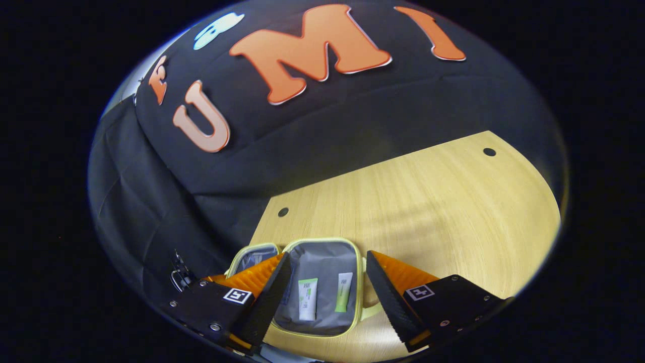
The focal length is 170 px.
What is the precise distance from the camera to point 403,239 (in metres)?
0.341

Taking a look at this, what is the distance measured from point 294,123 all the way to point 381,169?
362mm

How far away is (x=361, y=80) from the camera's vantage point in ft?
1.056

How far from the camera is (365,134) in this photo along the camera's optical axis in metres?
0.467

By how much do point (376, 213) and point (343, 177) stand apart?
0.248m

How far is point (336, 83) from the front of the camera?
1.098 ft

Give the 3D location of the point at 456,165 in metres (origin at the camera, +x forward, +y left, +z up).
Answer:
(0.397, -0.447, 0.081)

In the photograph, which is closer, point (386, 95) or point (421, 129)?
point (386, 95)

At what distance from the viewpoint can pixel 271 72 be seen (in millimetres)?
298

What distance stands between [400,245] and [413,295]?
0.315m

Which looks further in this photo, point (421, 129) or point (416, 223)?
point (421, 129)

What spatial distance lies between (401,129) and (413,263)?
43.5cm

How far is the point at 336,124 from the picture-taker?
1.438ft

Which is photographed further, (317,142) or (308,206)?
(308,206)

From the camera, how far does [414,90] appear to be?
32.3cm

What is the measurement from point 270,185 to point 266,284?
1.956 ft

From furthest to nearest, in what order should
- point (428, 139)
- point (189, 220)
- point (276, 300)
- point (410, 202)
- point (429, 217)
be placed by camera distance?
point (189, 220) → point (428, 139) → point (410, 202) → point (429, 217) → point (276, 300)

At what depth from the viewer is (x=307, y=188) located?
2.324 ft

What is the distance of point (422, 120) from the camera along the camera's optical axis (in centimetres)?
40.1

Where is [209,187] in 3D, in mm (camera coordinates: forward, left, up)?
(613, 522, -4)

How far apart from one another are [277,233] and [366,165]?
1.442 ft

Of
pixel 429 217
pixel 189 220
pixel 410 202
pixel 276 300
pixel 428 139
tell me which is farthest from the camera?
pixel 189 220

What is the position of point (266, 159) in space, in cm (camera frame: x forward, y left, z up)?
(54.3, 19.9, 11.1)
